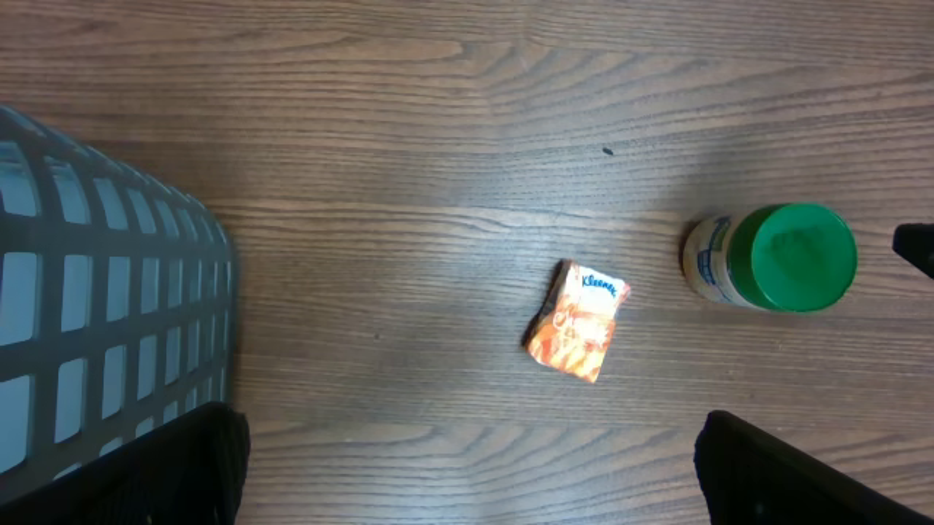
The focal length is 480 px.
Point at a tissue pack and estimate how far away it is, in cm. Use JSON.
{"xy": [580, 321], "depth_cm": 32.4}
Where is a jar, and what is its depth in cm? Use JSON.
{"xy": [774, 258], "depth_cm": 27.6}
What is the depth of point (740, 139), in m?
0.360
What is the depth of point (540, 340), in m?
0.330
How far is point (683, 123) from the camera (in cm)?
35.8
